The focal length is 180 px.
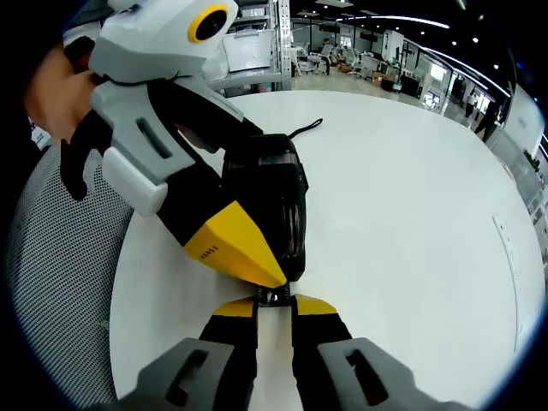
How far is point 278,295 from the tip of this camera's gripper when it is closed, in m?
0.013

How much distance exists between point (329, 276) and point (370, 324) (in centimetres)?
5.3

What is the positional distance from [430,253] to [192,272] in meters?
0.227

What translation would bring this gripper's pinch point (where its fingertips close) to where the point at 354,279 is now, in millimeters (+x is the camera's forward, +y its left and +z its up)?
(2, -57, 8)

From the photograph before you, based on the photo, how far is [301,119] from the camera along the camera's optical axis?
11.00 inches

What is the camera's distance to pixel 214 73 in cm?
71.2

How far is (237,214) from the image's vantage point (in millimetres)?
74

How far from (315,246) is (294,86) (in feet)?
10.704

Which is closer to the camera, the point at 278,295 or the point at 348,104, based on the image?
the point at 278,295

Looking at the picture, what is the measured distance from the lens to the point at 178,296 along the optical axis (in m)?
0.123

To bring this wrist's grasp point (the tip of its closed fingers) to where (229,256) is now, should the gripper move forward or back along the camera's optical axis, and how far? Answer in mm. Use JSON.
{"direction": "back", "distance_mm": 54}

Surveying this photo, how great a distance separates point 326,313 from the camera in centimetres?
7.9

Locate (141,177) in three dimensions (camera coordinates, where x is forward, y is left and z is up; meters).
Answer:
(0.053, 0.050, 0.013)

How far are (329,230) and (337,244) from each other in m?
0.015

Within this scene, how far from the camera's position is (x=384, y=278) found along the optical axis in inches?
4.90

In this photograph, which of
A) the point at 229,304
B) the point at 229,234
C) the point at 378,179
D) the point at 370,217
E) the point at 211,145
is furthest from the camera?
the point at 378,179

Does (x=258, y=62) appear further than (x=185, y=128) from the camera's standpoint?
Yes

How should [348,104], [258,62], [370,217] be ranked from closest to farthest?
[370,217] < [348,104] < [258,62]

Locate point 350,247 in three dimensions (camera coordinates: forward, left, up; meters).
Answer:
(0.144, -0.062, -0.030)

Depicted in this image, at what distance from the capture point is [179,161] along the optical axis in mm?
65

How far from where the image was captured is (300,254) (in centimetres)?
10.6

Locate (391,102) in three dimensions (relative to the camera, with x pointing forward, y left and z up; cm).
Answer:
(37.8, -33.3, 32.0)

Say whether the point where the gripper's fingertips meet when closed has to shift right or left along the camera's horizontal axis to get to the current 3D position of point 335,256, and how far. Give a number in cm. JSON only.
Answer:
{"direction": "right", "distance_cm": 4.3}

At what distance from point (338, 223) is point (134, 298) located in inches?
8.22

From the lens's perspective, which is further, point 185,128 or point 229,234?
point 185,128

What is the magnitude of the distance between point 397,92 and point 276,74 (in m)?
4.135

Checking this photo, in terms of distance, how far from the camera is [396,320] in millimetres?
102
